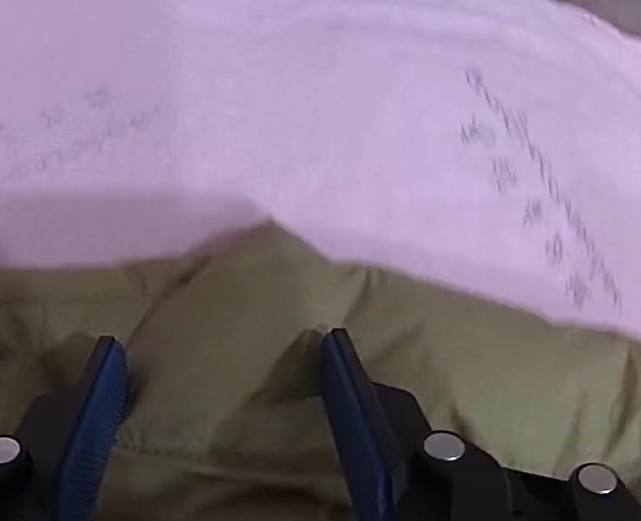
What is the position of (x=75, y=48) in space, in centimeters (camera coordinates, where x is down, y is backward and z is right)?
(-6.5, -14.3, -7.4)

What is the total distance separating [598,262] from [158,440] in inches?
5.54

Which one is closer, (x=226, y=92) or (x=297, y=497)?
(x=297, y=497)

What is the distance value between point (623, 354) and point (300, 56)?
145mm

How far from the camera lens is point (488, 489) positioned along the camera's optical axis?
7.5cm

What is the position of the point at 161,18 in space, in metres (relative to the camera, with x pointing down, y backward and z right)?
(-0.077, -0.153, -0.049)

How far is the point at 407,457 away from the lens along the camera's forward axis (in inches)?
3.39

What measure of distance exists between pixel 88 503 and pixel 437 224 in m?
0.113

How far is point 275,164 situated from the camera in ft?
0.477

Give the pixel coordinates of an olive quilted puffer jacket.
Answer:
[223, 514]

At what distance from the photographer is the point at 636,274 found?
0.163m

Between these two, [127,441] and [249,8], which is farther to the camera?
[249,8]

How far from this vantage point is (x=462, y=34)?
0.172 m

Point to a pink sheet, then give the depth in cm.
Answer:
(48,77), 13.8 cm

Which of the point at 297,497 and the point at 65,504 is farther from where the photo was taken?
the point at 297,497

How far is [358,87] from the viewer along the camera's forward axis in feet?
0.518

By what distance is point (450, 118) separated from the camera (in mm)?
161

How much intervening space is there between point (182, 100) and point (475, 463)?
12.1 centimetres

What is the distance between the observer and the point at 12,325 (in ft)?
0.383
